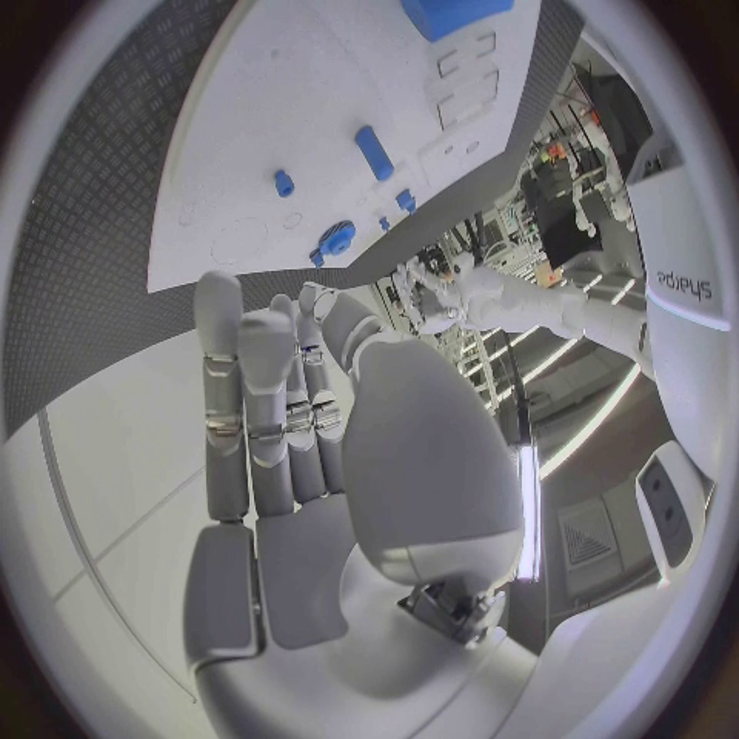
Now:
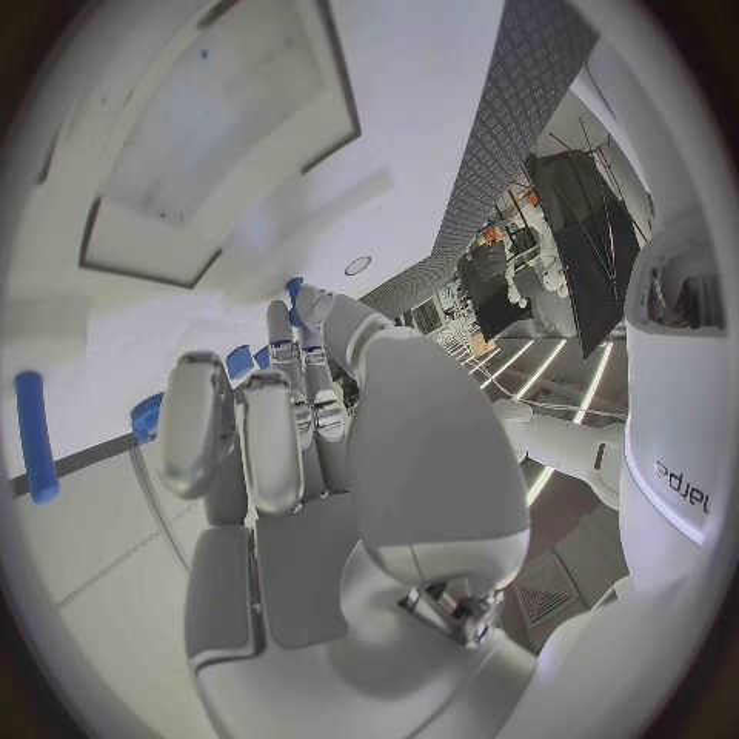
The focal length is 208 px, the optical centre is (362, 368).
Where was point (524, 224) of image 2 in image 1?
[588, 143]
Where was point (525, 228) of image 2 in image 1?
[590, 148]
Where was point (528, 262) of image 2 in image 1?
[596, 186]
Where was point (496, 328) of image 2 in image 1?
[563, 257]
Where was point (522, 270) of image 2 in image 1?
[589, 194]
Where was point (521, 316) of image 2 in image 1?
[589, 246]
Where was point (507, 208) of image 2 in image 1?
[569, 125]
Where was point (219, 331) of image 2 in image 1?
[406, 159]
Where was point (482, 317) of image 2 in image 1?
[548, 244]
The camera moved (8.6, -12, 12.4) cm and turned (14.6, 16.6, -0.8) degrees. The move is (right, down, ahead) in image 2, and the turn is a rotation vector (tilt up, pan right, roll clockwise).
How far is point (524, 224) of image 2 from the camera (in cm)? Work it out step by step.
In image 1: (588, 143)
Lens distortion: too large to triangulate
Depth ≈ 145.0 cm
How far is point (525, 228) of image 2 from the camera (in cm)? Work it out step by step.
In image 1: (590, 148)
Lens distortion: too large to triangulate
Depth ≈ 146.1 cm
